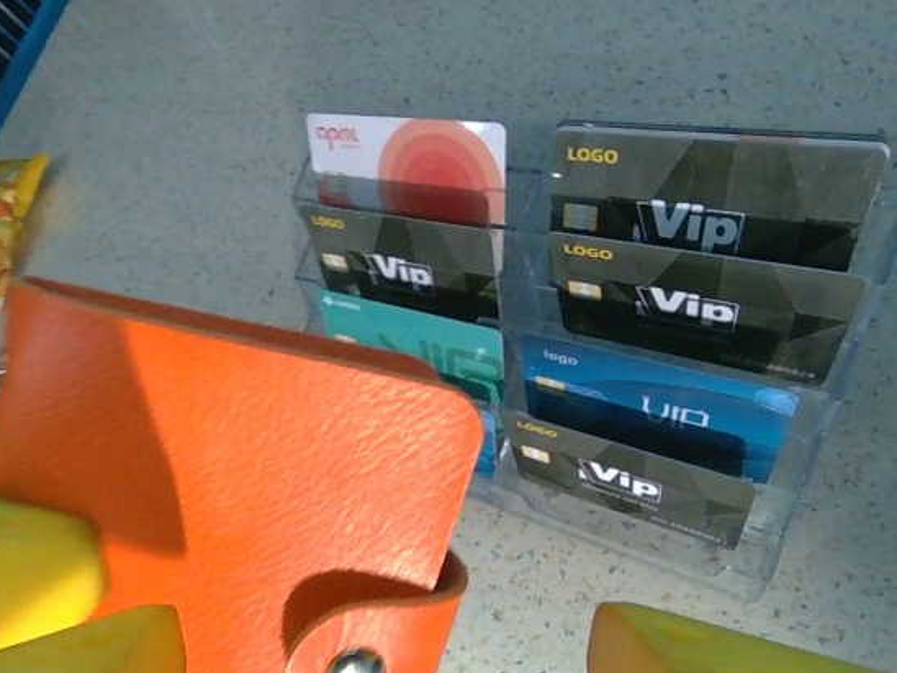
1. you're the gripper. is the blue card at [712, 421] less than 40 cm from your fingertips? (Y/N)
Y.
